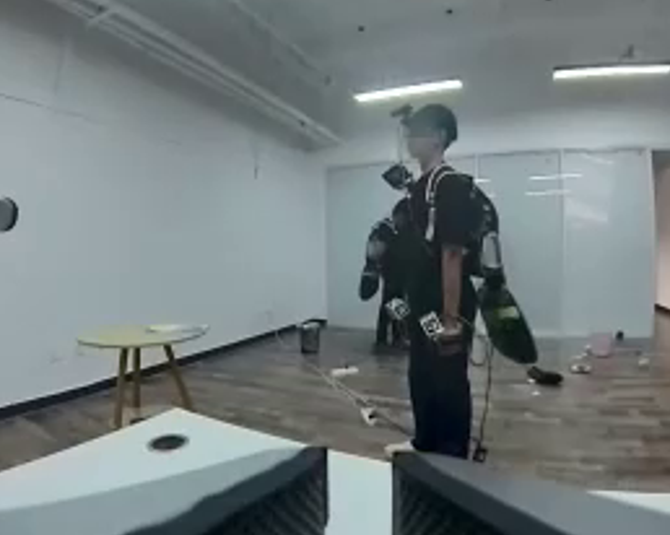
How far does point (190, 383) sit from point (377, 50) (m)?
3.697 m.
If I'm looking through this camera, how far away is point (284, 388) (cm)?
285.6 cm.
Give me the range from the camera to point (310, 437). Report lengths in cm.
205.7 cm.
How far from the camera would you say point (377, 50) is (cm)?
390.8 cm.
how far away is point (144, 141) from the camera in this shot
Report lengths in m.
2.955 m.
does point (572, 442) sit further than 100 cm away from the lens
Yes.
